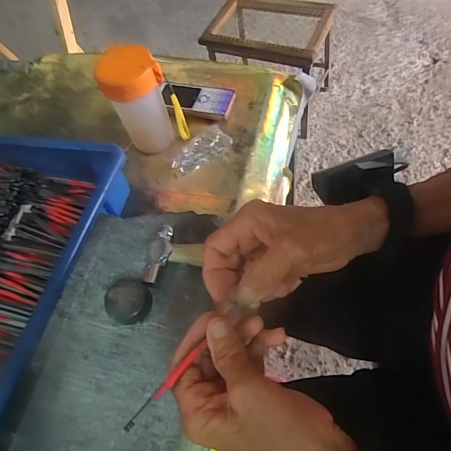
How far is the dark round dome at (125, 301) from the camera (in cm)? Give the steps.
Edges: (103, 301), (152, 301)
True span ≈ 4.4 cm
Span in the image = 152 - 103 = 49 px
Focal length ≈ 360 px
Distance from the camera = focal length · true span / span in the image = 360 · 4.4 / 49 = 32.3 cm
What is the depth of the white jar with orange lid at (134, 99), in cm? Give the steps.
Edges: (110, 47), (170, 145)
True span ≈ 14.8 cm
Span in the image = √((170 - 110)² + (145 - 47)²) = 115 px
Distance from the camera = focal length · true span / span in the image = 360 · 14.8 / 115 = 46.3 cm
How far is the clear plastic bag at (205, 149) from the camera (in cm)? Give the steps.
Edges: (170, 165), (232, 139)
True span ≈ 9.3 cm
Span in the image = √((232 - 170)² + (165 - 139)²) = 67 px
Distance from the camera = focal length · true span / span in the image = 360 · 9.3 / 67 = 50.0 cm
